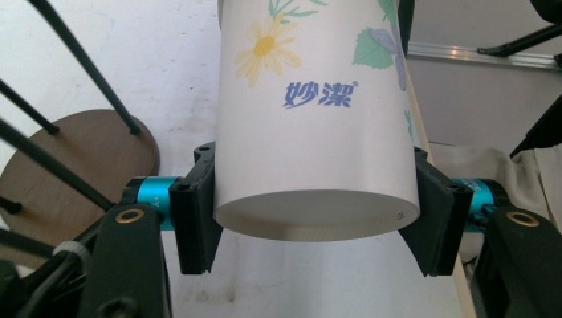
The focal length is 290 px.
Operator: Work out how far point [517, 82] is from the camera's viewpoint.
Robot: Looks like 106.3 centimeters.
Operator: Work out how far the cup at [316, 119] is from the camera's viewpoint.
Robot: Looks like 5.7 centimeters.
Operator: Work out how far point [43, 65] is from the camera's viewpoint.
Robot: Looks like 27.7 centimeters.
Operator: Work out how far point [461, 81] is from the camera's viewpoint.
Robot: Looks like 106.4 centimeters.
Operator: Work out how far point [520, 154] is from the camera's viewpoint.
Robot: Looks like 40.9 centimeters.
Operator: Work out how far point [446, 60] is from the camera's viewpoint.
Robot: Looks like 111.8 centimeters.
